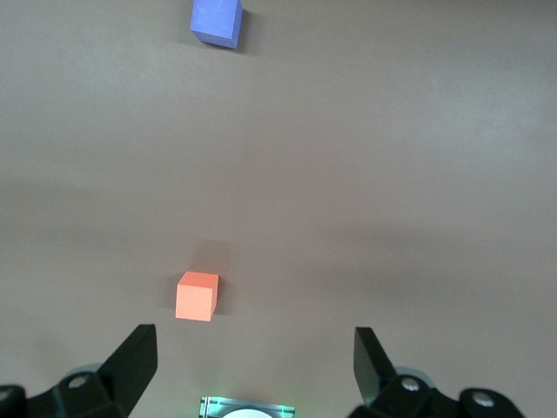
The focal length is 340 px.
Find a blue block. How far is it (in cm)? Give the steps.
Pixel: (215, 17)
Edge pixels: (191, 18), (239, 24)
Size in pixels = √((239 − 191)² + (24 − 18)²) = 48 px
Physical size ≈ 6.8 cm
Depth = focal length × physical size ÷ size in pixels = 340 × 6.8 ÷ 48 = 48.2 cm
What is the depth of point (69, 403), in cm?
9.6
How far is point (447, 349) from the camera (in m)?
0.664
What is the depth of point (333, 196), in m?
0.591
